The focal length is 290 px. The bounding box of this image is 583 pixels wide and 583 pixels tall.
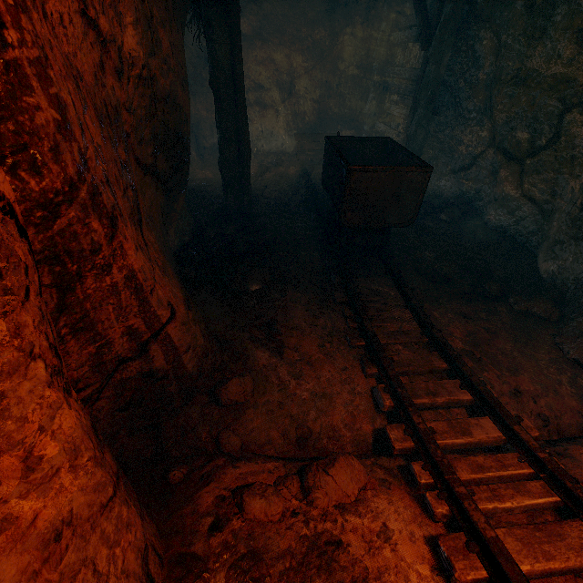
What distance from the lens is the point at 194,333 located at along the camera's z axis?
96.8 inches

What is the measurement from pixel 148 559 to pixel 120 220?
5.95ft

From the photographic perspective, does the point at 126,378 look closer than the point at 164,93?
Yes

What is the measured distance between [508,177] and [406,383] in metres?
4.58

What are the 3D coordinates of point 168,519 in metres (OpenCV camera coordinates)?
(-0.72, 1.34, 1.71)

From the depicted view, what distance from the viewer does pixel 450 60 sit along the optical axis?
6.14m

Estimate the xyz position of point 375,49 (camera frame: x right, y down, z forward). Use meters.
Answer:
(2.38, -6.84, 8.25)

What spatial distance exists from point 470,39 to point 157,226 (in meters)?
6.77

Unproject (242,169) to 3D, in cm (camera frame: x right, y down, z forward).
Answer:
(-89, -221, 530)

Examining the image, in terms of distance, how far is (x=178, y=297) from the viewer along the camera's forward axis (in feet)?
8.01

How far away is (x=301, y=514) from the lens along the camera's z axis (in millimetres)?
1823

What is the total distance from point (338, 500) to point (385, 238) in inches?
136

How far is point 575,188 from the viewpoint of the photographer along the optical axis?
161 inches

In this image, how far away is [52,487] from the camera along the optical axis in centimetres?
110

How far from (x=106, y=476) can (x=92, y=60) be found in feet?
7.64

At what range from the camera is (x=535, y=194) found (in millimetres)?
4734

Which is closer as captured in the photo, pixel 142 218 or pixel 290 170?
pixel 142 218

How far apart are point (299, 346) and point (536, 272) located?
4.06m

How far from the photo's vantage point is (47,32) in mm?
1335

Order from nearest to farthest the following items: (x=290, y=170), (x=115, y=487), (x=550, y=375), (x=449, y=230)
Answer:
(x=115, y=487)
(x=550, y=375)
(x=449, y=230)
(x=290, y=170)

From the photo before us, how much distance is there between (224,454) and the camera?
2254mm

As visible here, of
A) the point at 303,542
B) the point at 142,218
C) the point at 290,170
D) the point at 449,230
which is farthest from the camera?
the point at 290,170

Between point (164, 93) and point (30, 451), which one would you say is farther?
point (164, 93)
